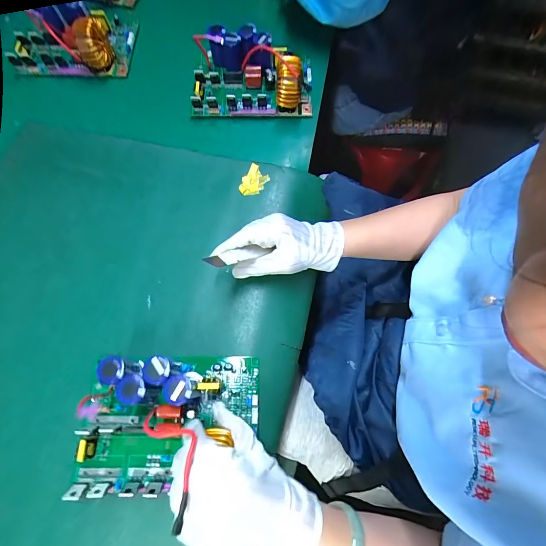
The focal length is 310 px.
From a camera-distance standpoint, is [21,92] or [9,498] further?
[21,92]

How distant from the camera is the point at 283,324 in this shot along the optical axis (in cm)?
39.8

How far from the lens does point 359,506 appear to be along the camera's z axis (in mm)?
479

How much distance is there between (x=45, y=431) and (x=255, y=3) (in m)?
0.74

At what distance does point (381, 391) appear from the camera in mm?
438

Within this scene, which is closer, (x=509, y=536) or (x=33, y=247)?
(x=509, y=536)

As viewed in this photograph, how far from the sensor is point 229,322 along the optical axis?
39.1 cm

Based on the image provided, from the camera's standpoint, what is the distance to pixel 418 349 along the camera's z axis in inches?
13.17

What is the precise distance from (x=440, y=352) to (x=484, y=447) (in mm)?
93

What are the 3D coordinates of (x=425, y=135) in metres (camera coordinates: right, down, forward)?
(0.377, -0.341, 0.758)

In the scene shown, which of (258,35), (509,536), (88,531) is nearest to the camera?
(509,536)

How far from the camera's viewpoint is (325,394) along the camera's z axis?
1.464ft

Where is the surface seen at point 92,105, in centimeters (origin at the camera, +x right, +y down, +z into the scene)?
(-29.6, -27.6, 50.5)

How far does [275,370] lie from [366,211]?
14.27 inches

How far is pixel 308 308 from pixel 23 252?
1.295 feet

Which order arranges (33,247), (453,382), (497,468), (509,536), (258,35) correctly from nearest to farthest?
(509,536), (497,468), (453,382), (33,247), (258,35)

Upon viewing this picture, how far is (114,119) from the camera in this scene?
0.50 metres

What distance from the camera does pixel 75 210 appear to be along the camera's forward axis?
0.44 m

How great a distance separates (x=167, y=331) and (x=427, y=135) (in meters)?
0.76

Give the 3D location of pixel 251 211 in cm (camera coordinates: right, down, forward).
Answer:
(-3.1, -8.8, 43.9)

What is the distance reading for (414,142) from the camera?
79.2cm

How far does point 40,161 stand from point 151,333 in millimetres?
333
